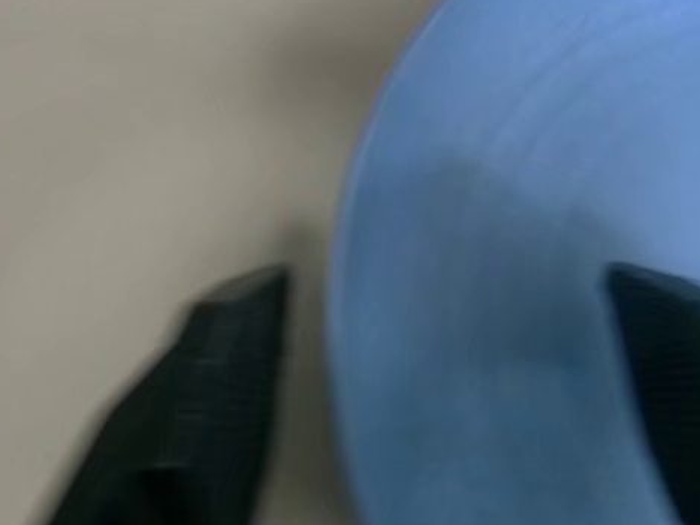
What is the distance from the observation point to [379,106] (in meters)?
0.109

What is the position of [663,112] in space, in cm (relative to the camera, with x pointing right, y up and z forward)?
(6.6, 3.2, 11.8)

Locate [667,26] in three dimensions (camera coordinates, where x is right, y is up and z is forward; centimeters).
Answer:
(7.1, 5.3, 12.3)

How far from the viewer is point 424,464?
0.312 ft

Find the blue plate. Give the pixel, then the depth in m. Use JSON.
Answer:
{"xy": [633, 97], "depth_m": 0.119}

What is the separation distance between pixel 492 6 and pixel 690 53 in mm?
47

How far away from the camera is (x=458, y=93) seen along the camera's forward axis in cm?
11.4

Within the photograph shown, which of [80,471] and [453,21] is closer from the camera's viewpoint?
[80,471]

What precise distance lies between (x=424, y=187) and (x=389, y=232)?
0.012 meters

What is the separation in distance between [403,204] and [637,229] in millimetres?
47

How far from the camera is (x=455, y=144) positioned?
0.113m

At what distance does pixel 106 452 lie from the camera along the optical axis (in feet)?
0.220

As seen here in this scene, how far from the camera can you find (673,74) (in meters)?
0.121

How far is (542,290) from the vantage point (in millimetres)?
107

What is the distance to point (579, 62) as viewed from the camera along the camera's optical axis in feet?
0.394

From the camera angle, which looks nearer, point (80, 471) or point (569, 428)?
point (80, 471)

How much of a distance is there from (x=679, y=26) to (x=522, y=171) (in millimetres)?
53
